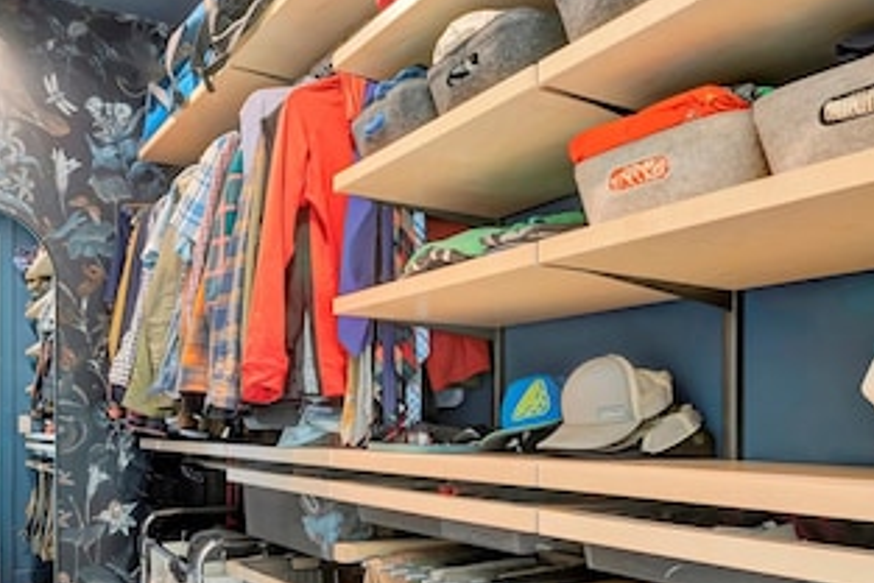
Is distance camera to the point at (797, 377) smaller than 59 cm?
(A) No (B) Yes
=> (A) No
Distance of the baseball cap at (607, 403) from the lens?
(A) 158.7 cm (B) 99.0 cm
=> (A) 158.7 cm
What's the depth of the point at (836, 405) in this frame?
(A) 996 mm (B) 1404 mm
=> (B) 1404 mm
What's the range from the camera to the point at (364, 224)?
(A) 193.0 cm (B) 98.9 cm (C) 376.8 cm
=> (A) 193.0 cm
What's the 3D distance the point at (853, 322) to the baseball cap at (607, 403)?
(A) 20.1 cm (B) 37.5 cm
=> (B) 37.5 cm
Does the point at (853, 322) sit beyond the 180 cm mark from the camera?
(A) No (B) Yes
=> (A) No
